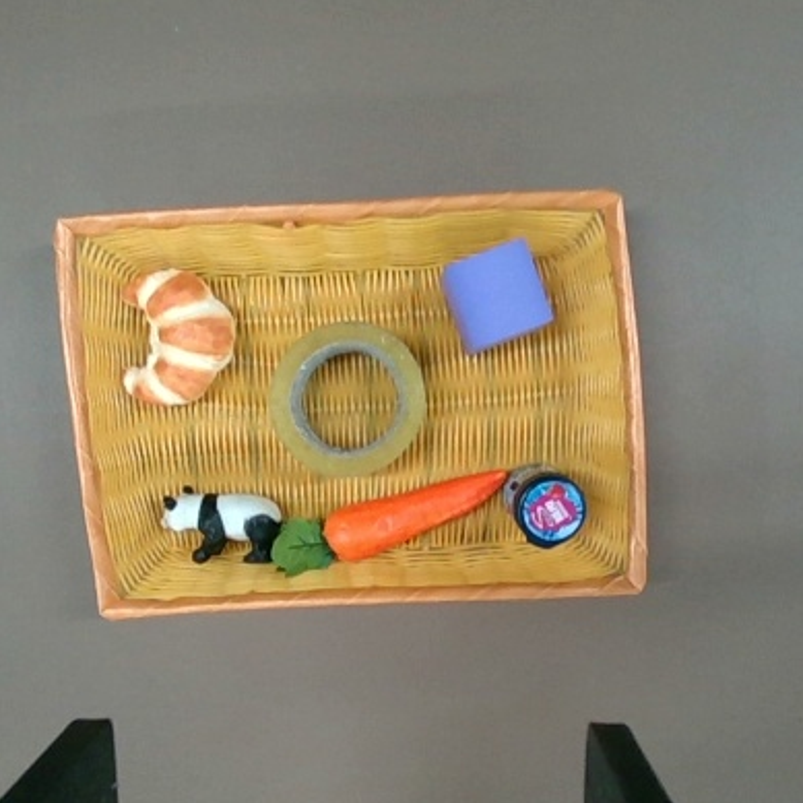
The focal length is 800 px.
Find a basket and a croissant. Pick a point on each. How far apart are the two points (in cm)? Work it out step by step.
Basket: at (552, 399), depth ≈ 61.4 cm
Croissant: at (190, 320), depth ≈ 57.0 cm
Difference in the image plane ≈ 27.1 cm
Depth difference = 61.4 - 57.0 = 4.4 cm
Distance = √(difference in the image plane² + depth difference²) = √(27.1² + 4.4²) = 27.5 cm
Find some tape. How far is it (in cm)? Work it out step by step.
Location: (323, 345)
Opposite edges: (277, 434), (416, 365)
Span in pixels = √((416 - 277)² + (434 - 365)²) = 155 px
True span ≈ 11.3 cm
Distance = focal length · true span / span in pixels = 800 · 11.3 / 155 = 58.3 cm
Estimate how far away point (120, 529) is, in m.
0.588
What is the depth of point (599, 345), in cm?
57.9
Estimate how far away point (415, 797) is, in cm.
65.0
